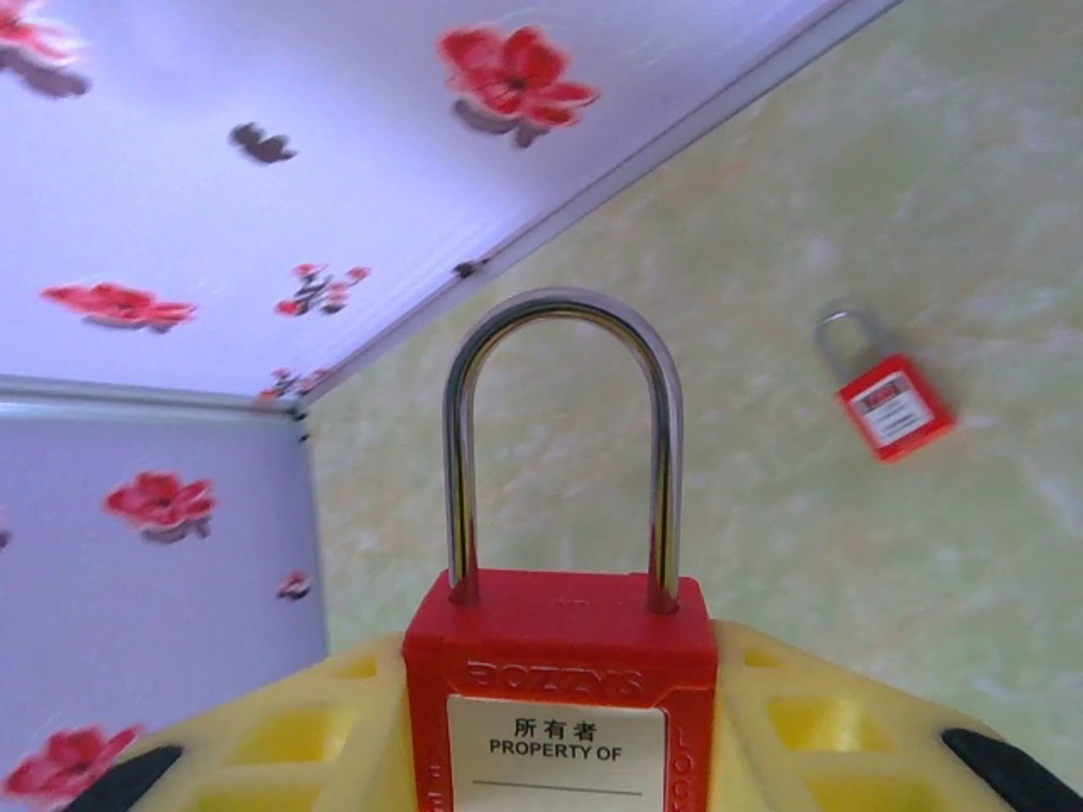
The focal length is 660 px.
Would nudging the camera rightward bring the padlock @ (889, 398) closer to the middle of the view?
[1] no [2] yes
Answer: [2] yes
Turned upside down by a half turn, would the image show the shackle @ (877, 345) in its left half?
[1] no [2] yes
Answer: [2] yes
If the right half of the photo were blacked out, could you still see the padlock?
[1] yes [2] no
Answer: [2] no
